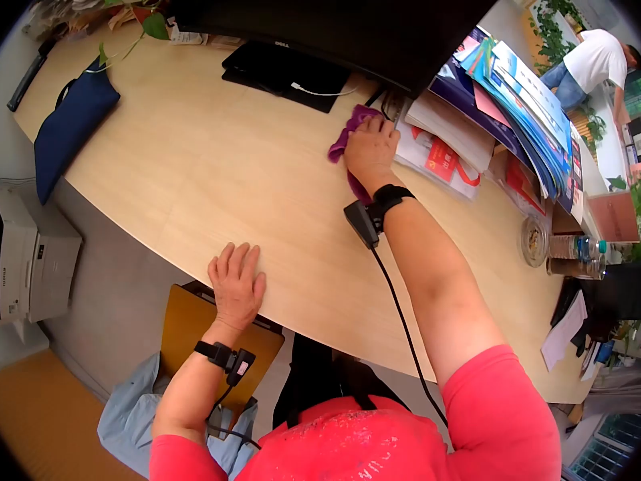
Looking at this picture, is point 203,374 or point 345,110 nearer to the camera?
point 203,374

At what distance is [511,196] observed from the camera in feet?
1.515

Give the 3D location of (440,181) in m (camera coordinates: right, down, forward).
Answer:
(0.239, -0.116, 0.440)

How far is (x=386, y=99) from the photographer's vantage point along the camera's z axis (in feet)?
1.449

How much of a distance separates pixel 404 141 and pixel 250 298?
39.8cm

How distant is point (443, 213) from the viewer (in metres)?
0.449

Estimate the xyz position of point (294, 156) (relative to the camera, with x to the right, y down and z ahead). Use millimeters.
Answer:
(-46, -149, 421)

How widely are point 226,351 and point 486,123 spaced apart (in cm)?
56.1

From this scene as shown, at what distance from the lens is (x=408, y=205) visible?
0.979ft

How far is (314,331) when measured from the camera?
1.399 feet

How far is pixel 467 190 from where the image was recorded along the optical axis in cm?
44.3

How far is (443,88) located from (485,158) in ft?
0.610

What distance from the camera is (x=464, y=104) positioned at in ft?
0.984

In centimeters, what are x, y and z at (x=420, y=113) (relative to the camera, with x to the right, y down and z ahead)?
(18.2, -23.2, 38.3)

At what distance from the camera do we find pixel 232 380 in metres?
0.343

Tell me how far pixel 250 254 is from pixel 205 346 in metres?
0.168

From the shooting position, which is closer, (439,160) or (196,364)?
(196,364)

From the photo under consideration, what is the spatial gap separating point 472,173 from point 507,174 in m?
0.137

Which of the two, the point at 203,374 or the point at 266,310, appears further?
the point at 266,310

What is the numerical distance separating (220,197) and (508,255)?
63.9 centimetres

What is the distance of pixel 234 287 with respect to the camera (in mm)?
367
